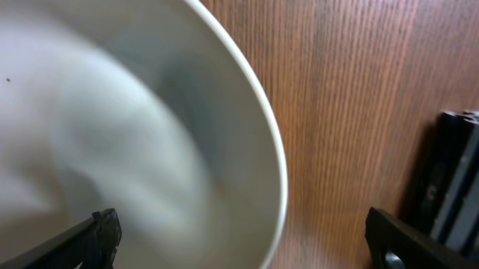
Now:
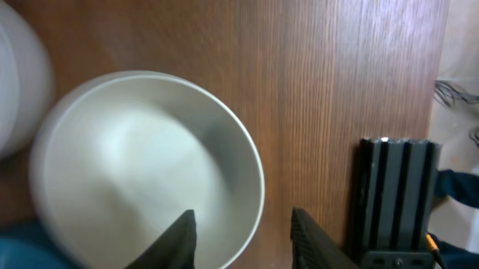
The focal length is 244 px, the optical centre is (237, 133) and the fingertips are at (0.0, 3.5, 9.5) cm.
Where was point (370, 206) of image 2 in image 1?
[442, 216]
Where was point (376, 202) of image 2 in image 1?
[452, 211]
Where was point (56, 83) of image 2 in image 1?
out of view
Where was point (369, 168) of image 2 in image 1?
[455, 162]
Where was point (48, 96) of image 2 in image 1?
out of view
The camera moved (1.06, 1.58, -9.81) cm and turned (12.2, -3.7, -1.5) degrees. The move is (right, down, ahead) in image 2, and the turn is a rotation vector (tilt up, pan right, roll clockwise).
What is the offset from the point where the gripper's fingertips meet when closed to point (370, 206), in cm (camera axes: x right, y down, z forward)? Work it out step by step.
Match in image 1: (442, 216)
Lens distortion: small
Without the rotation = (442, 216) rotated by (-12.2, 3.7, 1.5) degrees = (493, 294)
Parallax in x = 493 − 370 = 123 px
Pixels from centre = 493 − 237 = 256 px
Depth = (focal length × move right − pixels from centre × move ahead) ÷ parallax = (244 × 1.06 − 256 × (-9.81)) ÷ 123 = (258.64 − (-2511.36)) ÷ 123 = 2770 ÷ 123 = 22.5 cm
Right of the camera ≈ 12.4 cm
Down from the camera ≈ 6.8 cm
From the fingertips = (right, down, depth) − fingertips = (12.4, 6.8, 22.5) − (0.0, 3.5, 9.5) = (12.4, 3.3, 13.0) cm
If I closed now, would that point be between the fingertips? no
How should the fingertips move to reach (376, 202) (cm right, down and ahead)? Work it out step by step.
Match in image 1: (452, 211)
Lens distortion: small
Without the rotation = (452, 211) rotated by (-12.2, 3.7, 1.5) degrees = (504, 288)
Parallax in x = 504 − 376 = 128 px
Pixels from centre = 504 − 237 = 267 px
Depth = (focal length × move right − pixels from centre × move ahead) ÷ parallax = (244 × 1.06 − 267 × (-9.81)) ÷ 128 = (258.64 − (-2619.27)) ÷ 128 = 2877.91 ÷ 128 = 22.5 cm
Right of the camera ≈ 12.9 cm
Down from the camera ≈ 6.5 cm
From the fingertips = (right, down, depth) − fingertips = (12.9, 6.5, 22.5) − (0.0, 3.5, 9.5) = (12.9, 3.0, 13.0) cm
If I closed now, would that point be between the fingertips? no
